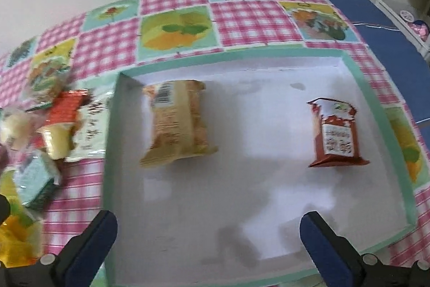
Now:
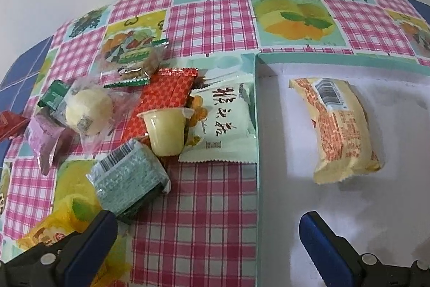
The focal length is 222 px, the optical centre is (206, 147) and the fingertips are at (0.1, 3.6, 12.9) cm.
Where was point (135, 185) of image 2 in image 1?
[37, 183]
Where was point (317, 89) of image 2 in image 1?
[155, 93]
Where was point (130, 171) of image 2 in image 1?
[34, 172]
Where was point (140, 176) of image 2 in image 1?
[39, 175]
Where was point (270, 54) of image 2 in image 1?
[137, 68]
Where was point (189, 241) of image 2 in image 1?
[73, 221]
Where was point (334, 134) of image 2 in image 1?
[154, 128]
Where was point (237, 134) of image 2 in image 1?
[101, 138]
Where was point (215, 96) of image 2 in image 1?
[89, 110]
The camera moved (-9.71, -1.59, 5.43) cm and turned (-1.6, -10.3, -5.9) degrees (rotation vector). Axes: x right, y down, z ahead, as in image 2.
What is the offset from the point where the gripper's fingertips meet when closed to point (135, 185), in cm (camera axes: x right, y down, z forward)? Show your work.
In image 1: (37, 183)
Lens distortion: too large to triangulate
Depth ≈ 16.8 cm
Right of the camera ≈ -5.6 cm
Down from the camera ≈ 3.1 cm
From the fingertips = (right, down, depth) - fingertips = (-5.6, 3.1, 16.8) - (0.1, 3.6, 12.9) = (-5.7, -0.5, 3.9) cm
Between the fingers? no
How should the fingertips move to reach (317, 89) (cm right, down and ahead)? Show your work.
In image 1: (155, 93)
Lens distortion: too large to triangulate
Depth ≈ 16.2 cm
Right of the camera ≈ 9.2 cm
Down from the camera ≈ -4.7 cm
From the fingertips = (right, down, depth) - fingertips = (9.2, -4.7, 16.2) - (0.1, 3.6, 12.9) = (9.1, -8.3, 3.3) cm
Between the fingers? no
